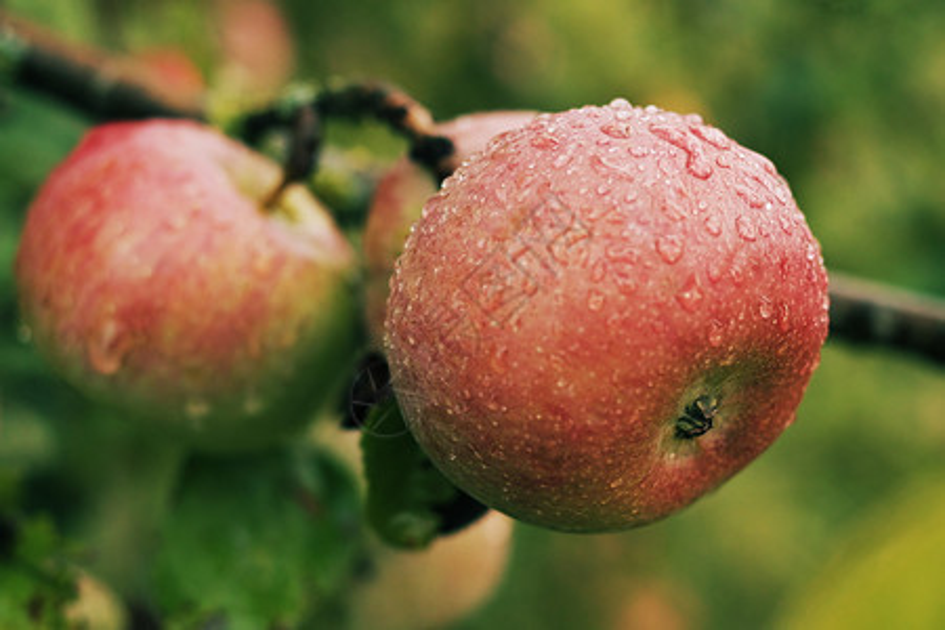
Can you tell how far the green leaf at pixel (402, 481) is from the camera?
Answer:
approx. 282 millimeters
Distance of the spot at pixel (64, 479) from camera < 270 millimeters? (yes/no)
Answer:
no
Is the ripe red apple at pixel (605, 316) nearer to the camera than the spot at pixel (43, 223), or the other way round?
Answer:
the ripe red apple at pixel (605, 316)
